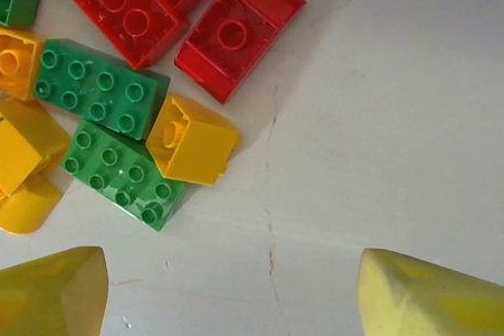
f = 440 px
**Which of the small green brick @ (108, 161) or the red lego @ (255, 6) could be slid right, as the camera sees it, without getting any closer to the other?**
the red lego

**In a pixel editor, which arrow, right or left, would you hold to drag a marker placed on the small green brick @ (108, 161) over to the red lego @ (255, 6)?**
right

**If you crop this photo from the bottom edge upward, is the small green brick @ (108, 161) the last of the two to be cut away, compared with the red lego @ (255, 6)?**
no

